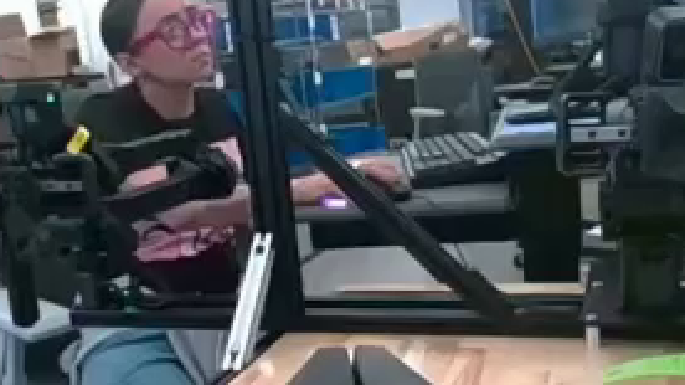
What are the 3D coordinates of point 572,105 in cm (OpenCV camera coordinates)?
(16.2, -6.1, 59.3)

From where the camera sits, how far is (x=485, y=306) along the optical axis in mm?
777

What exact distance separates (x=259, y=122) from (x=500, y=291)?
297 mm

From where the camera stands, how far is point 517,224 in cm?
111.0

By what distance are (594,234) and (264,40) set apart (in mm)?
362

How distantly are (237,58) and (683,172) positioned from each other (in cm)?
41.8

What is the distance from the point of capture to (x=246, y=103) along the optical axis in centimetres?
78.5

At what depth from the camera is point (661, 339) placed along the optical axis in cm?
71.0

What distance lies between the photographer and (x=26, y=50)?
3783mm

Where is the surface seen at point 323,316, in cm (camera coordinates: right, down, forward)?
(-2.1, 12.9, 82.6)

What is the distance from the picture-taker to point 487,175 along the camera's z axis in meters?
1.192

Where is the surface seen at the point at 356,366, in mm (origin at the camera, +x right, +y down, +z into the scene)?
(1, 21, 97)

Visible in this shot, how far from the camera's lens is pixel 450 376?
67.8 cm

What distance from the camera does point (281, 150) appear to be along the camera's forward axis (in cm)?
79.5

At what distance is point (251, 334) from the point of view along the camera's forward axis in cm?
76.0
